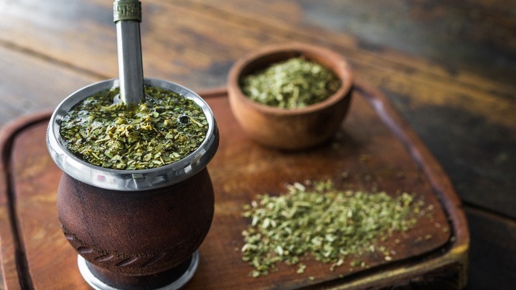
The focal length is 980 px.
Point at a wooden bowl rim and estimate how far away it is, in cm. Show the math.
Location: (286, 54)
Endpoints: (229, 75), (350, 73)
Size in the image = √((350 - 229)² + (75 - 73)²) = 121 px
Real size ≈ 8.8 cm
Depth = focal length · real size / size in the image = 980 · 8.8 / 121 = 71.3 cm
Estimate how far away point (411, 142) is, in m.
0.704
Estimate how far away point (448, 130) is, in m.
0.768
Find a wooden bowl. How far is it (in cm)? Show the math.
Location: (286, 118)
Endpoints: (230, 101), (350, 97)
Size in the image = √((350 - 230)² + (101 - 97)²) = 120 px
Real size ≈ 8.3 cm
Depth = focal length · real size / size in the image = 980 · 8.3 / 120 = 67.8 cm
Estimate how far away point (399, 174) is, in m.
0.678
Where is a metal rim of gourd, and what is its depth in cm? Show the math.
Location: (122, 175)
Endpoints: (46, 143), (215, 149)
Size in the image = √((215 - 46)² + (149 - 143)²) = 169 px
Real size ≈ 8.9 cm
Depth = focal length · real size / size in the image = 980 · 8.9 / 169 = 51.6 cm
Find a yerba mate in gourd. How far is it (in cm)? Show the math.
Location: (133, 130)
Endpoints: (61, 132), (206, 126)
Size in the image = √((206 - 61)² + (132 - 126)²) = 145 px
Real size ≈ 7.9 cm
Depth = focal length · real size / size in the image = 980 · 7.9 / 145 = 53.4 cm
